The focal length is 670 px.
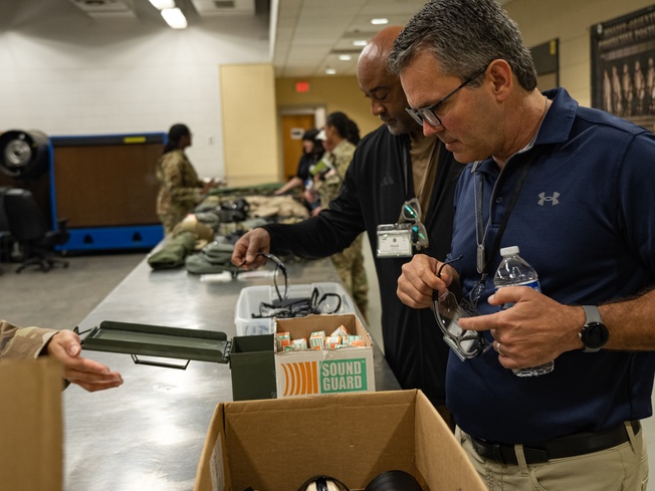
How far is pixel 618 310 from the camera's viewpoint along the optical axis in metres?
1.22

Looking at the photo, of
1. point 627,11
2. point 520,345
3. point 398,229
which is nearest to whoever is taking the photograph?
point 520,345

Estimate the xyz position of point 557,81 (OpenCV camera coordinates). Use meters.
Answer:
(2.20, -1.58, 6.55)

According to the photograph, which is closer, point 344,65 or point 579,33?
point 579,33

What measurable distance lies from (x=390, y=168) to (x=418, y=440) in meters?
1.31

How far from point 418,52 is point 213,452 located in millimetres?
893

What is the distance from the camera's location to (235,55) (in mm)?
12206

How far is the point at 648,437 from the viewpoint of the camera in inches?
144

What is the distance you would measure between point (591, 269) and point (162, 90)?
11719 mm

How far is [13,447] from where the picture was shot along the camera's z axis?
652 mm

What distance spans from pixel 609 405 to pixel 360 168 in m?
1.37

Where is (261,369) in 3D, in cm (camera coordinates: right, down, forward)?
(-16, 29, 158)

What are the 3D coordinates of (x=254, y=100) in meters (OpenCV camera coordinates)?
(-1.36, -2.69, 12.27)

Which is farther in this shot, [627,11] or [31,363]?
[627,11]

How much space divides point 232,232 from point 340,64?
952 cm

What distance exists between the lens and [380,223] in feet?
7.98

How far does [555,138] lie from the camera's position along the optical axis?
137cm

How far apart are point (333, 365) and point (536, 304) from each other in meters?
0.54

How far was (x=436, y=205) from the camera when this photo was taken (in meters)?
2.23

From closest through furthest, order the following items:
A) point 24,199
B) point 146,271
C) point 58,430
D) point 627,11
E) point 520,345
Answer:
1. point 58,430
2. point 520,345
3. point 146,271
4. point 627,11
5. point 24,199

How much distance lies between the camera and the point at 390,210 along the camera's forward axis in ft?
7.81

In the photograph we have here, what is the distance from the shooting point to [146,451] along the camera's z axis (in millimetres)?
1689

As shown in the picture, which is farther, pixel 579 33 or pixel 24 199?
pixel 24 199
